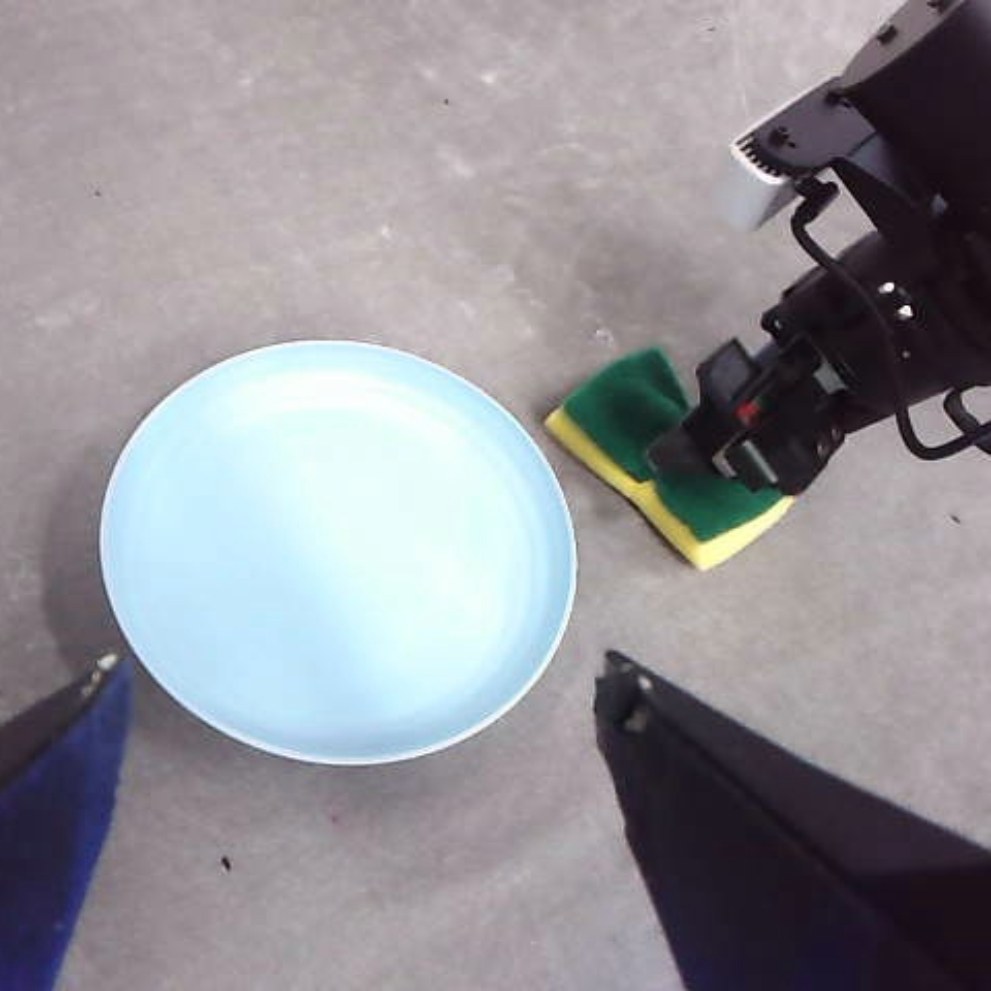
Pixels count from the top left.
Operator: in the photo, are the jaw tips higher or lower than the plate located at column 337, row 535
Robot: lower
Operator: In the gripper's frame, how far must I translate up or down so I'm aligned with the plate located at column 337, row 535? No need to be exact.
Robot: down: 4 inches
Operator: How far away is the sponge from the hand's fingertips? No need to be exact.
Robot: approx 13 inches
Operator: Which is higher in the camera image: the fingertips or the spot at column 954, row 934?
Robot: the fingertips
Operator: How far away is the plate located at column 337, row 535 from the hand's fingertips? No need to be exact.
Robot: approx 11 inches
